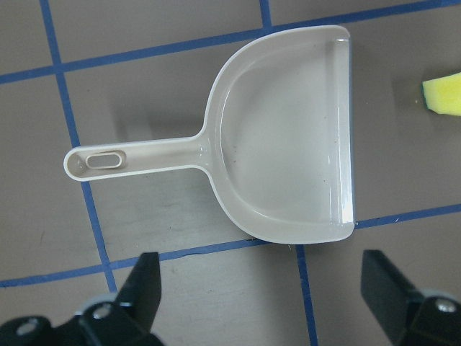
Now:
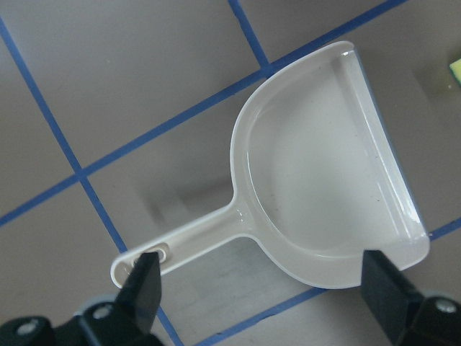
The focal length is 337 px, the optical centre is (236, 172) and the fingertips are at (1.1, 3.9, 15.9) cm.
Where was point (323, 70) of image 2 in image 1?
[317, 49]
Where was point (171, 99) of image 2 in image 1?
[170, 27]
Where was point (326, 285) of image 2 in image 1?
[256, 235]
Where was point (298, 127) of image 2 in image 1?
[277, 93]
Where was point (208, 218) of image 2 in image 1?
[170, 142]
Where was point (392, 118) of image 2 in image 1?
[360, 113]
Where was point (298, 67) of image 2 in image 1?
[294, 36]
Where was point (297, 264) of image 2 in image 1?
[236, 211]
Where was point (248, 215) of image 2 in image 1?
[208, 153]
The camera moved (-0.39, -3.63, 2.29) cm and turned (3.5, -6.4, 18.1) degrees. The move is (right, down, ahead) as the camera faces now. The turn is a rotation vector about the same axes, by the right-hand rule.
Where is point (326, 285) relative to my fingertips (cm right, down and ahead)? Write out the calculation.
Same point in image 1: (256, 235)
Lens distortion: small
With the camera's turn undone = (256, 235) rotated by (-3.5, 6.4, -18.1) degrees = (317, 242)
Shift in y = 242 - 285 = -43 px
Pixels from centre = 242 - 172 = 70 px
Depth = (focal length × move down - pixels from centre × move ahead) / shift = (337 × (-3.63) - 70 × 2.29) / (-43) = (-1223.31 - 160.3) / (-43) = -1383.61 / (-43) = 32.2 cm
Right of the camera = (x - centre x) × depth / focal length = (326 - 236) × 32.2 / 337 = 8.6 cm
Down from the camera = (y - centre y) × depth / focal length = (285 - 172) × 32.2 / 337 = 10.8 cm
Offset = (right, down, depth) - fingertips = (8.6, 10.8, 32.2) - (1.1, 3.9, 15.9) = (7.5, 6.9, 16.3) cm
Between the fingers? no
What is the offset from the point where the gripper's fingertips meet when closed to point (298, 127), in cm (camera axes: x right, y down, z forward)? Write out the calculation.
Same point in image 1: (277, 93)
Lens distortion: small
With the camera's turn undone = (277, 93) rotated by (-3.5, 6.4, -18.1) degrees = (291, 98)
Shift in y = 98 - 127 = -29 px
Pixels from centre = 98 - 172 = -74 px
Depth = (focal length × move down - pixels from centre × move ahead) / shift = (337 × (-3.63) - (-74) × 2.29) / (-29) = (-1223.31 - (-169.46)) / (-29) = -1053.85 / (-29) = 36.3 cm
Right of the camera = (x - centre x) × depth / focal length = (298 - 236) × 36.3 / 337 = 6.7 cm
Down from the camera = (y - centre y) × depth / focal length = (127 - 172) × 36.3 / 337 = -4.8 cm
Offset = (right, down, depth) - fingertips = (6.7, -4.8, 36.3) - (1.1, 3.9, 15.9) = (5.6, -8.7, 20.4) cm
Between the fingers? no
